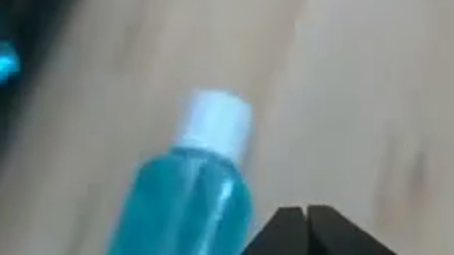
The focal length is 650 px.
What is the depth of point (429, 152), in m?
0.213
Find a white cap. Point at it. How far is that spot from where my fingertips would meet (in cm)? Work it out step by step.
Where the fingertips would meet: pixel (311, 230), depth: about 11.0 cm
White cap: pixel (218, 112), depth: about 20.4 cm
Forward = object depth - fingertip depth = 20.4 - 11.0 = 9.4 cm
Right of the fingertips: about -2.1 cm
Down from the fingertips: about -2.1 cm
Total distance = sqrt(forward^2 + right^2 + down^2) = sqrt(9.4^2 + (-2.1)^2 + (-2.1)^2) = 9.9 cm
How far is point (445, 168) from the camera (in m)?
0.211
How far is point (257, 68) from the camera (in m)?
0.222
